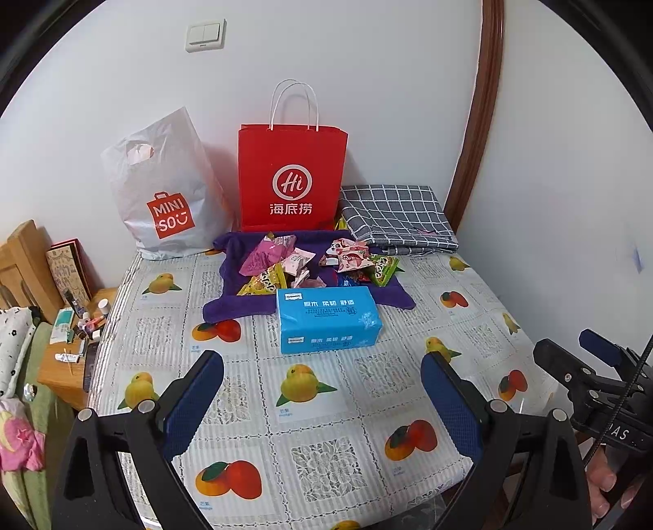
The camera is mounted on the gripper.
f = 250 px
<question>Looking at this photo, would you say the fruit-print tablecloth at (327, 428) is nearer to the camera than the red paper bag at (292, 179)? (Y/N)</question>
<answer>Y</answer>
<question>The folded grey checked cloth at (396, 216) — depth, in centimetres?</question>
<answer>65.4</answer>
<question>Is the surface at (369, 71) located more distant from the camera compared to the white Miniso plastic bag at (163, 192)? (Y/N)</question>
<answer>Y</answer>
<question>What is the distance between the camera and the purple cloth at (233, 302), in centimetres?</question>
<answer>39.7</answer>
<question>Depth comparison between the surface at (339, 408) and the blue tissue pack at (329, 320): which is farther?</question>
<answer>blue tissue pack at (329, 320)</answer>
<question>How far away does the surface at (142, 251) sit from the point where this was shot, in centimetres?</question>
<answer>48.0</answer>
